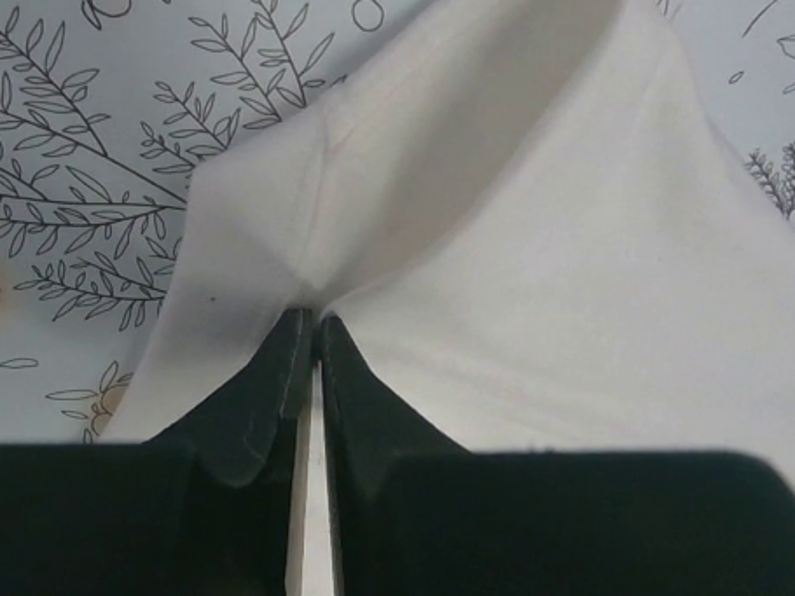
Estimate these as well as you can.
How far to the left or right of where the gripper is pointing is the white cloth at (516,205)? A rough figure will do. Right 5 centimetres
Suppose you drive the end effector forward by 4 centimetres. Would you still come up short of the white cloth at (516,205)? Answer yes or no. No
